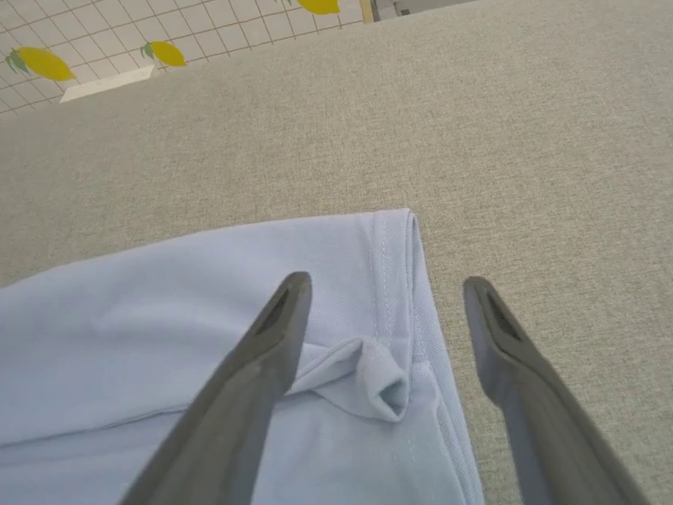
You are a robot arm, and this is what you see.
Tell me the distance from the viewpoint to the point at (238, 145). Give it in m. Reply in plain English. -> The camera sees the point at (238, 145) at a depth of 0.27 m.
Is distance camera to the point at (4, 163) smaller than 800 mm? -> Yes.
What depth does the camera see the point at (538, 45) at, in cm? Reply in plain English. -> The point at (538, 45) lies at roughly 27 cm from the camera.
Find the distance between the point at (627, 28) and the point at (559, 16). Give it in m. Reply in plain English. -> The distance of the point at (627, 28) from the point at (559, 16) is about 0.05 m.
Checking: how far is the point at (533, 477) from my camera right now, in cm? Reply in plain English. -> The z-distance from the camera to the point at (533, 477) is 6 cm.
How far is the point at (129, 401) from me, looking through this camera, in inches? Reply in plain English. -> The range from the camera to the point at (129, 401) is 7 in.
